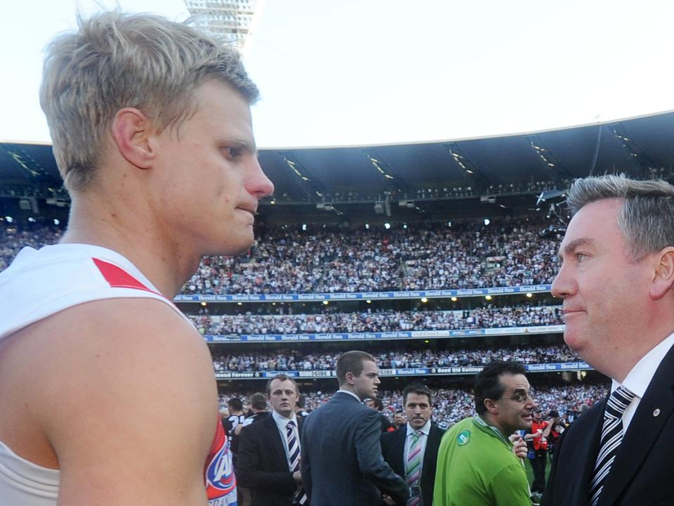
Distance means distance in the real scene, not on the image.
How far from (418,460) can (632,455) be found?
6269mm

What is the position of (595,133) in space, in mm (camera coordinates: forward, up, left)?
(38070, 6413, -13819)

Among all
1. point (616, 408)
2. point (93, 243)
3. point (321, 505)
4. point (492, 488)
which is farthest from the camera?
point (321, 505)

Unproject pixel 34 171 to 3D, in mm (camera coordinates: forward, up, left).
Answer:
(43017, 4730, 17602)

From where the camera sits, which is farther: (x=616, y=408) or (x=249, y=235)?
(x=616, y=408)

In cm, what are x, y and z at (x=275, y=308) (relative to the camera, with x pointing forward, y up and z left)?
(4577, -348, 386)

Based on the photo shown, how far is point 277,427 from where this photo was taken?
26.0 ft

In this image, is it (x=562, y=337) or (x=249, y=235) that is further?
(x=562, y=337)

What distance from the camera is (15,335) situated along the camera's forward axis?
980 millimetres

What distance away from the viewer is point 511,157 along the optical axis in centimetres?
4119

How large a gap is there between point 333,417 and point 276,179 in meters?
38.4

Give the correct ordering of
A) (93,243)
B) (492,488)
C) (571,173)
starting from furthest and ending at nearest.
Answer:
(571,173) → (492,488) → (93,243)

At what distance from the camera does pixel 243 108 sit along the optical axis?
1366mm

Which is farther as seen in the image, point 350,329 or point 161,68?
point 350,329

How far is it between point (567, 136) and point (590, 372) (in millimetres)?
13250

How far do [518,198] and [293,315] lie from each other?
50.8 ft

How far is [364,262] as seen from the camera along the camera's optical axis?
45689 mm

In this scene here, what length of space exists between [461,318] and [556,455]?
1608 inches

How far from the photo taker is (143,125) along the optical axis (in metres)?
1.27

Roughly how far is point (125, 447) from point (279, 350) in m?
44.2

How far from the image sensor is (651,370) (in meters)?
2.37

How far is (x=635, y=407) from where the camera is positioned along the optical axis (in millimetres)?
2323

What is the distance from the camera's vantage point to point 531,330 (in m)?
40.5
